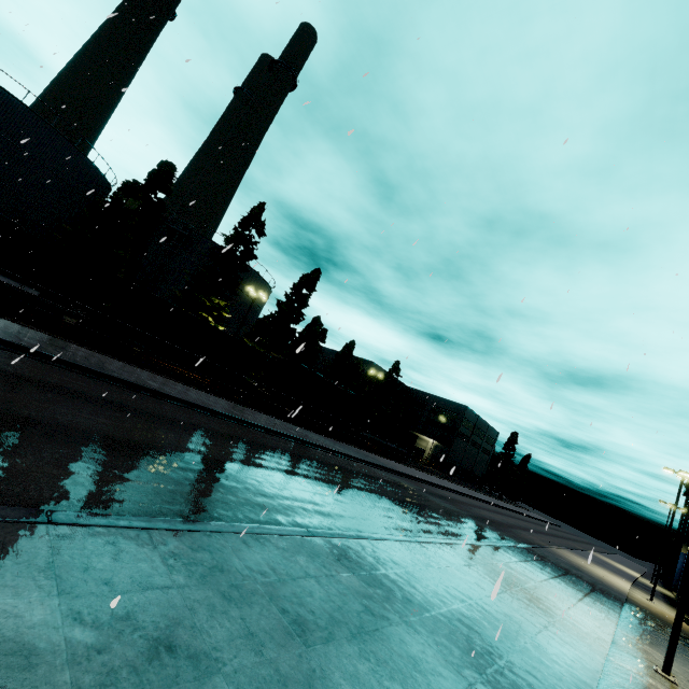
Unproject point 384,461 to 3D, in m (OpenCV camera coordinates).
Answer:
(4.21, 12.17, 35.91)

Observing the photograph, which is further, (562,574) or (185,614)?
(562,574)

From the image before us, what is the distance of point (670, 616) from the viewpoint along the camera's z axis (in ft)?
74.5

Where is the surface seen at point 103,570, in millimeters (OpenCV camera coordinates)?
(-2779, 2605, 3979)

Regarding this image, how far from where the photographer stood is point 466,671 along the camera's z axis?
5375 mm

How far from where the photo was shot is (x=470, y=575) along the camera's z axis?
10461 mm

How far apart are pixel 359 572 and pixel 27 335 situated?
16628 mm

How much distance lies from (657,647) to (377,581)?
14404 millimetres

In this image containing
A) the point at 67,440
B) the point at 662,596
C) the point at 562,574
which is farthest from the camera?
the point at 662,596

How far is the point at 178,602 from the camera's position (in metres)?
4.02

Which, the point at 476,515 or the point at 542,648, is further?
the point at 476,515

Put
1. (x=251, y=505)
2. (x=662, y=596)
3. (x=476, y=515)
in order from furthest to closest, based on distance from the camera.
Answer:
(x=662, y=596) → (x=476, y=515) → (x=251, y=505)

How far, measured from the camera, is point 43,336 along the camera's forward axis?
16.2m

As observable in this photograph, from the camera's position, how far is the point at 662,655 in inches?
488

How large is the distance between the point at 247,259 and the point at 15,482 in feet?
111

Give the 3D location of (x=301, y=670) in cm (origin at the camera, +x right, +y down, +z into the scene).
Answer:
(-48, 368, 389)

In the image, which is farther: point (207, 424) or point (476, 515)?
point (476, 515)

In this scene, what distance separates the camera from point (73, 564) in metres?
3.85

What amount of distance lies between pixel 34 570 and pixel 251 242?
35.2 metres

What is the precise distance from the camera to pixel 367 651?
15.5 ft

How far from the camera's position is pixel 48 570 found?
3631mm

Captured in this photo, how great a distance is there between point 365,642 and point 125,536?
12.1ft

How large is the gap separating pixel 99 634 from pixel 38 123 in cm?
3906
